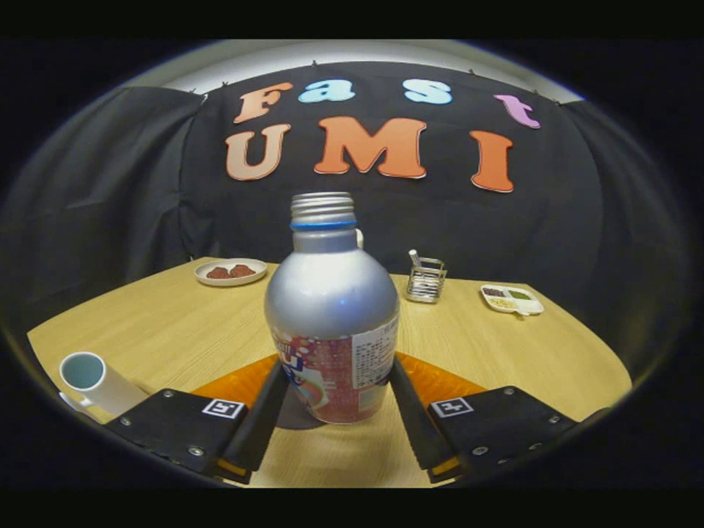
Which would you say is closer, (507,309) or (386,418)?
(386,418)

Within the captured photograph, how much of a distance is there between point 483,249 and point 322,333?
759 millimetres

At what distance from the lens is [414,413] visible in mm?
81

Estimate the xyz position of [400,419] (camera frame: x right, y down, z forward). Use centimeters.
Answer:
(5.6, 18.9, 19.5)

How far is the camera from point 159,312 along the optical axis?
36.0 cm

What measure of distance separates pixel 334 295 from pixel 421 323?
366 millimetres

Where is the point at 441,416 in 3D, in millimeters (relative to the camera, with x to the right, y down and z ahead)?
(36, 65, 66)

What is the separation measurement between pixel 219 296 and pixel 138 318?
212 mm

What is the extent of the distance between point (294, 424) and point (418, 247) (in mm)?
677

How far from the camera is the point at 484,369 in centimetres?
26.6

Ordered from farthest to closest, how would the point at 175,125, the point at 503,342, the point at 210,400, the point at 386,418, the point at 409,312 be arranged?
the point at 175,125 → the point at 409,312 → the point at 503,342 → the point at 386,418 → the point at 210,400

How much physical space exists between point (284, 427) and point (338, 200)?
0.782 feet

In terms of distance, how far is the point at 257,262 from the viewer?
27.11 inches

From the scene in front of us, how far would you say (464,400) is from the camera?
74 mm

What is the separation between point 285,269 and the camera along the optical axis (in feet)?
0.35

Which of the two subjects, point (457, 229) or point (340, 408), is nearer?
point (340, 408)

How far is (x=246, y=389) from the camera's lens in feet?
0.30

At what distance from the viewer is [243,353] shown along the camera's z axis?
0.29 metres

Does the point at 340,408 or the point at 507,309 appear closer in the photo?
the point at 340,408

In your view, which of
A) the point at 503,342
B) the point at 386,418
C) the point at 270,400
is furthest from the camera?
the point at 503,342

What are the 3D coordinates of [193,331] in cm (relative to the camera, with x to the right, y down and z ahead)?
(-27.0, 13.4, 32.2)

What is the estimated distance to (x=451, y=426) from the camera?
5.8cm

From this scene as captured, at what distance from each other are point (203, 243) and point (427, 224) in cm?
91.6
